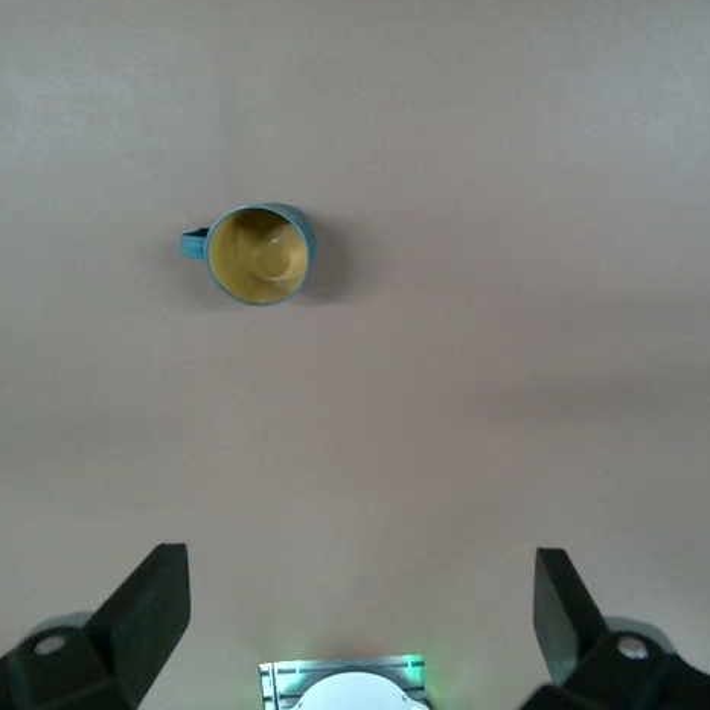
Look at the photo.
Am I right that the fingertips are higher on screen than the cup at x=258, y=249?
no

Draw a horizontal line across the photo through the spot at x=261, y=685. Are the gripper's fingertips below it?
no

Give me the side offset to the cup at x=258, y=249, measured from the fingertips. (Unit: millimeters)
left: 126 mm

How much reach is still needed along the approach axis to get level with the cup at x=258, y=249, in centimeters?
41.3 cm

